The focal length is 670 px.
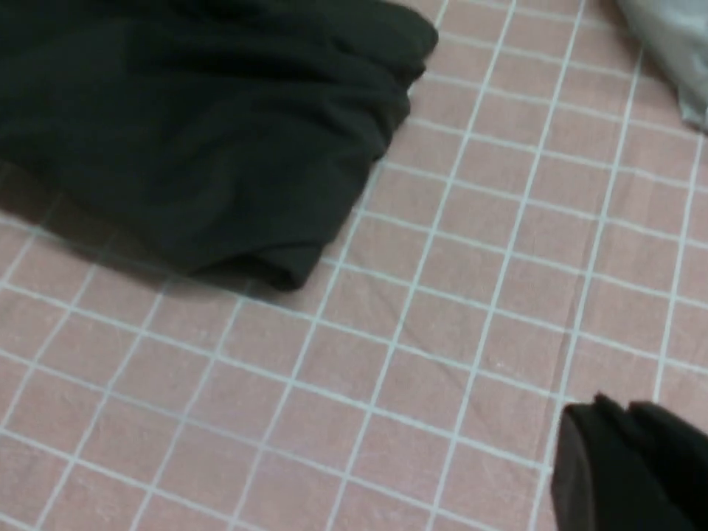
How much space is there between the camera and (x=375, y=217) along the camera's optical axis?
1.386 feet

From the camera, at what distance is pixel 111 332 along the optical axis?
39.8cm

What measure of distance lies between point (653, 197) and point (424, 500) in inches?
9.19

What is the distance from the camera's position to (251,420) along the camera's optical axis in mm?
368

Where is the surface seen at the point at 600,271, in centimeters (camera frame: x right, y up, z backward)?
(14.6, -0.4, -39.5)

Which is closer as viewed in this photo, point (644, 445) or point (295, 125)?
point (644, 445)

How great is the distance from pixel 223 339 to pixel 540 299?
187 mm

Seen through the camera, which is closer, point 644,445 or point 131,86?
point 644,445

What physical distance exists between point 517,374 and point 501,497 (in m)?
0.067

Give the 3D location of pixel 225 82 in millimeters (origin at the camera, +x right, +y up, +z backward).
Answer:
(-80, 113, -419)

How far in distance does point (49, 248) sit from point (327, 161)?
0.187m

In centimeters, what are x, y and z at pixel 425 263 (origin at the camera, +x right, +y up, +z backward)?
(4.4, 0.1, -40.6)

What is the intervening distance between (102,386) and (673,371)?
0.319 meters

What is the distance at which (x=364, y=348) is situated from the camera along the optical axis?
384 mm

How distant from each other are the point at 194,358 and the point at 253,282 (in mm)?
57

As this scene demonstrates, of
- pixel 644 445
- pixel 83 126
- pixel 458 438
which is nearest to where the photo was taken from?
pixel 644 445

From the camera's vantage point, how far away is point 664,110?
0.444 metres

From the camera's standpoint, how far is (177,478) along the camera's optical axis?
356 mm

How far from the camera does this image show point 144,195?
38.3cm

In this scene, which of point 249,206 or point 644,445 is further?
point 249,206

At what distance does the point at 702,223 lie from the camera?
405 millimetres

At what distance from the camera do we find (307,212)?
1.242 ft

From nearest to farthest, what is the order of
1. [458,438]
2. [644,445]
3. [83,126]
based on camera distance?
[644,445], [458,438], [83,126]
